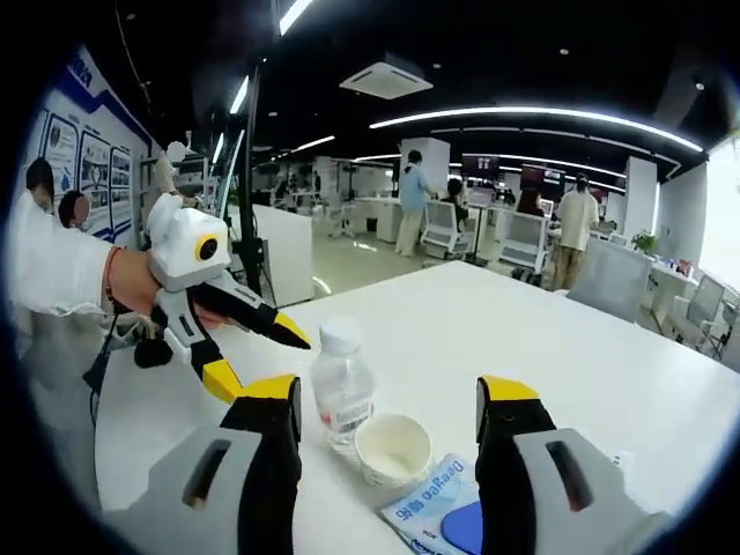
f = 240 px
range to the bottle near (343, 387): 183 mm
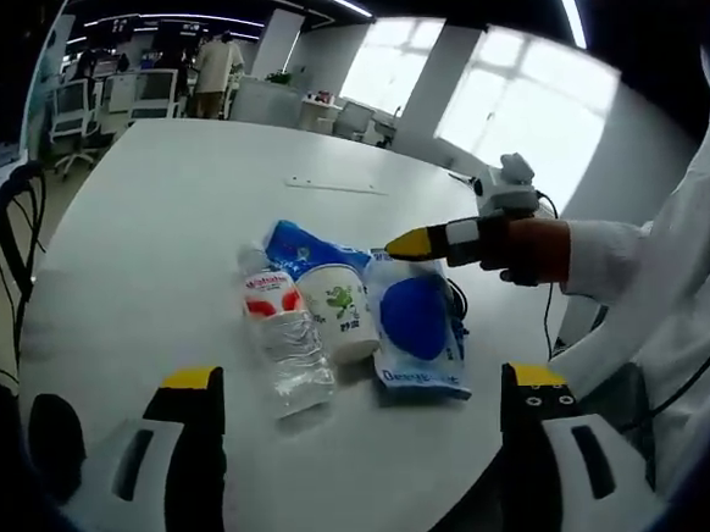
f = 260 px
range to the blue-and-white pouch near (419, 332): 278 mm
